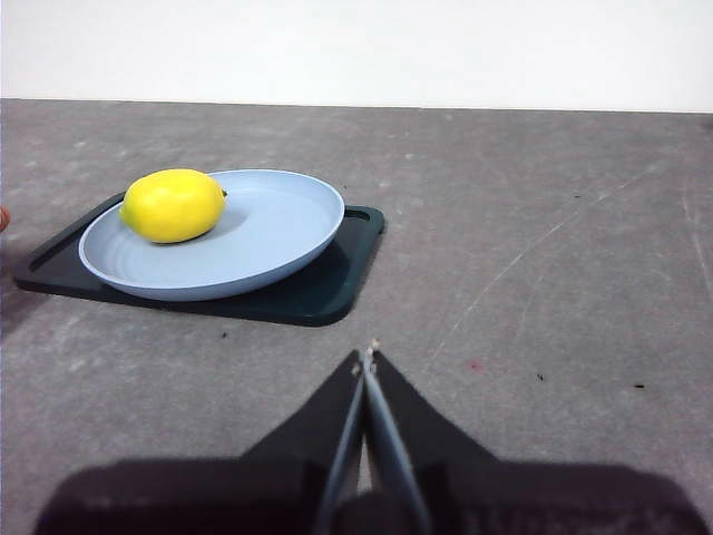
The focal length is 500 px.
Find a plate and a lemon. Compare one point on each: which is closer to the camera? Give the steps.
Plate: pixel (281, 217), depth ≈ 43.9 cm
Lemon: pixel (172, 205), depth ≈ 38.3 cm
Compare the depths: 38.3 < 43.9
Closer to the camera: lemon
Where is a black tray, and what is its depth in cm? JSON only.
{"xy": [315, 295], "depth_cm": 35.1}
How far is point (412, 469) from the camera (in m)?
0.076
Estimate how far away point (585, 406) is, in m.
0.270
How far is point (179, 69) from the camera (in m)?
0.785
